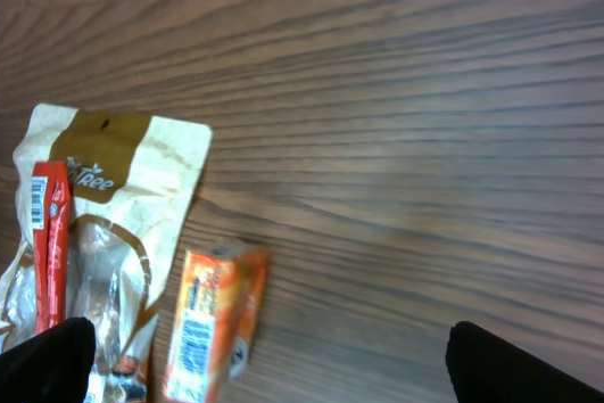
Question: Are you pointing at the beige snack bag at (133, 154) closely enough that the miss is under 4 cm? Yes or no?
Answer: No.

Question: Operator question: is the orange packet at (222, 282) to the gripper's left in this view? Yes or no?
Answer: Yes.

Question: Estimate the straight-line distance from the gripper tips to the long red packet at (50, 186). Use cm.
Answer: 19.5 cm.

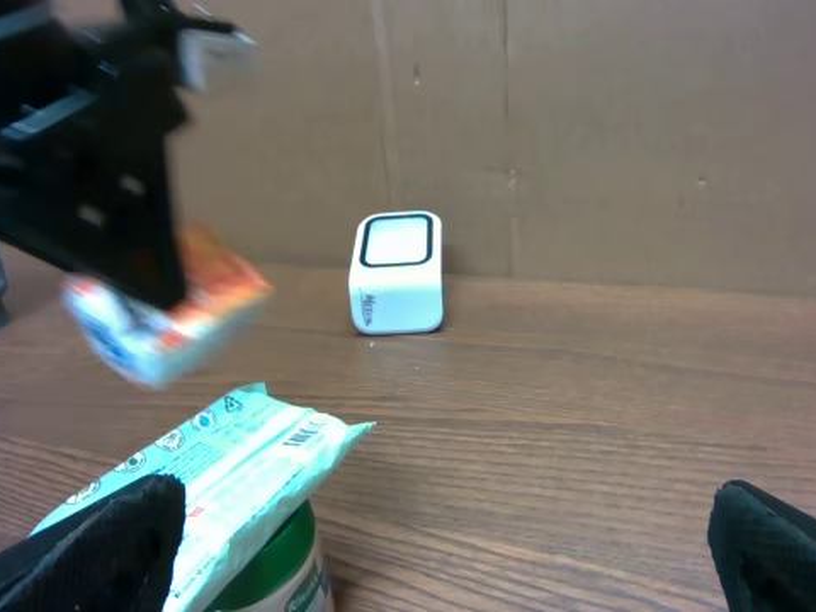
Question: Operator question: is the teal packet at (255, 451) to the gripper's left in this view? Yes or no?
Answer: Yes.

